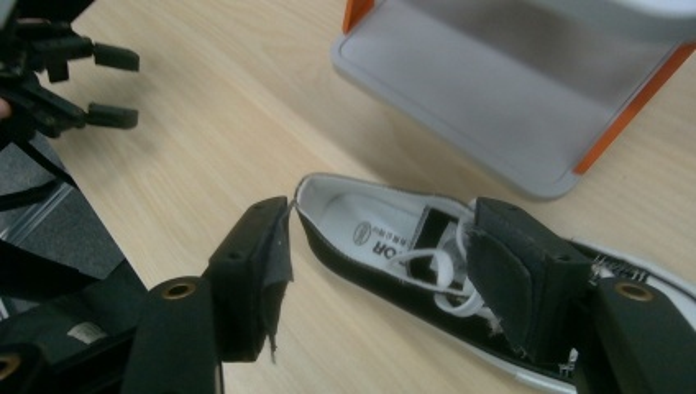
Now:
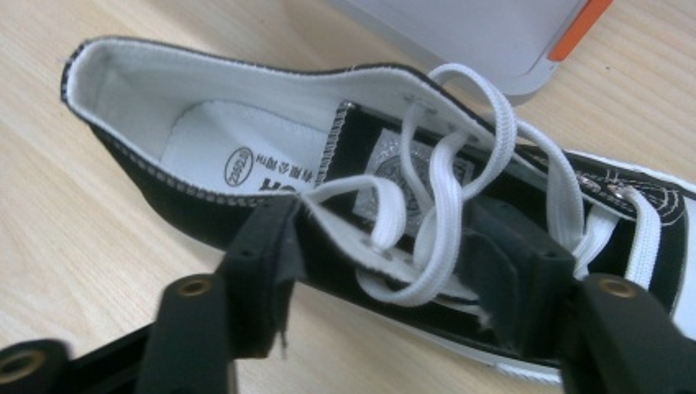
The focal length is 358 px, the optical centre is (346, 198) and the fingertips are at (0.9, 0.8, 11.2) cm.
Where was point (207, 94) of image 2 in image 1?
[348, 191]
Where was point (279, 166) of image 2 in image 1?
[386, 235]
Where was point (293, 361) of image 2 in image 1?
[383, 357]
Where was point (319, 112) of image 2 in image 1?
[413, 205]
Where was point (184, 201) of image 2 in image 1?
[332, 254]
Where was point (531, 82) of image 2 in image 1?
[560, 188]
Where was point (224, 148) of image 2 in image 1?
[354, 221]
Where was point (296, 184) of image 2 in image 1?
[396, 246]
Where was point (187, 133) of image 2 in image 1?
[334, 211]
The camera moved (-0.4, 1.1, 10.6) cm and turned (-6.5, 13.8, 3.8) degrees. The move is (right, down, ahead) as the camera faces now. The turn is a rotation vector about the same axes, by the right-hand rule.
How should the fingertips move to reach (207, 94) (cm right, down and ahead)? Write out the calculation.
In image 1: (348, 191)
Lens distortion: small
Corrected for the turn = (348, 191) rotated by (6.5, -13.8, -3.8) degrees = (258, 152)
Shift in y = 152 − 94 = 58 px
Pixels from centre = 152 − 198 = -46 px
Depth = (focal length × move down − pixels from centre × move ahead) / shift = (358 × 1.1 − (-46) × 10.6) / 58 = (393.8 − (-487.6)) / 58 = 881.4 / 58 = 15.2 cm
Right of the camera = (x − centre x) × depth / focal length = (207 − 346) × 15.2 / 358 = -5.9 cm
Down from the camera = (y − centre y) × depth / focal length = (94 − 198) × 15.2 / 358 = -4.4 cm
Offset = (right, down, depth) − fingertips = (-5.9, -4.4, 15.2) − (0.9, 0.8, 11.2) = (-6.8, -5.2, 4.0) cm
Would closing now pinch that exact spot? no
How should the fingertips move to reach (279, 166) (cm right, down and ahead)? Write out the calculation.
In image 1: (386, 235)
Lens distortion: small
Corrected for the turn = (386, 235) rotated by (6.5, -13.8, -3.8) degrees = (300, 194)
Shift in y = 194 − 166 = 28 px
Pixels from centre = 194 − 198 = -4 px
Depth = (focal length × move down − pixels from centre × move ahead) / shift = (358 × 1.1 − (-4) × 10.6) / 28 = (393.8 − (-42.4)) / 28 = 436.2 / 28 = 15.6 cm
Right of the camera = (x − centre x) × depth / focal length = (279 − 346) × 15.6 / 358 = -2.9 cm
Down from the camera = (y − centre y) × depth / focal length = (166 − 198) × 15.6 / 358 = -1.4 cm
Offset = (right, down, depth) − fingertips = (-2.9, -1.4, 15.6) − (0.9, 0.8, 11.2) = (-3.8, -2.2, 4.4) cm
Would closing now pinch that exact spot? no
